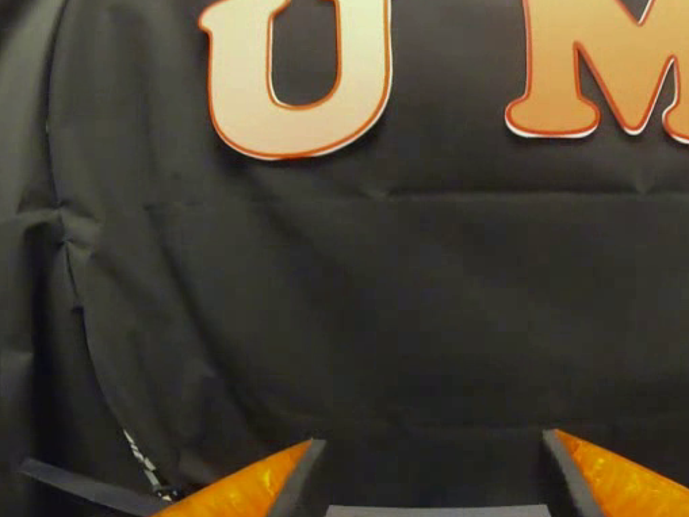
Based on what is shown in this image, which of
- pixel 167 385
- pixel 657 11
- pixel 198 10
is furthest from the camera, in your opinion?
pixel 167 385

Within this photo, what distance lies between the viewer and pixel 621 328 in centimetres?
51.6

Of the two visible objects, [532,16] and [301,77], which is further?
[301,77]

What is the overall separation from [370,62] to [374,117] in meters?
0.09

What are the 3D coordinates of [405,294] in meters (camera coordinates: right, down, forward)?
(0.083, 0.057, 0.594)

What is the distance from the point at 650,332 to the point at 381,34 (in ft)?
2.04

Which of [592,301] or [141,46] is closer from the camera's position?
[592,301]

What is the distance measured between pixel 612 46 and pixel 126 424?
1.10 meters

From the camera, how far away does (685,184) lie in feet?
1.48

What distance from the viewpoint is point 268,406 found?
702mm

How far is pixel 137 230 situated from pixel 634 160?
0.77 meters

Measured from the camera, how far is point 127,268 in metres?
0.69

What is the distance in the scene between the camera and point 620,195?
485mm

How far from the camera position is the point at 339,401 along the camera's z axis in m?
0.66

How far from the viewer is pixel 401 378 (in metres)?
0.62

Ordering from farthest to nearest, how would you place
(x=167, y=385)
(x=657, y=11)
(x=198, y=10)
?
(x=167, y=385) → (x=198, y=10) → (x=657, y=11)

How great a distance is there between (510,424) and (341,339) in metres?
0.30

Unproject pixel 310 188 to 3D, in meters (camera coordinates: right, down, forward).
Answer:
(-0.049, -0.110, 0.602)

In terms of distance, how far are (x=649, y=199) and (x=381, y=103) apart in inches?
15.48

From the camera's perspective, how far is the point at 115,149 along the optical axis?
0.68 meters

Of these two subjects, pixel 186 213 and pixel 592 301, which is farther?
pixel 186 213

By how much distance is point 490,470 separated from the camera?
0.61m

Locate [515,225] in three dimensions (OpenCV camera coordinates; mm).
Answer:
(219, -50, 534)
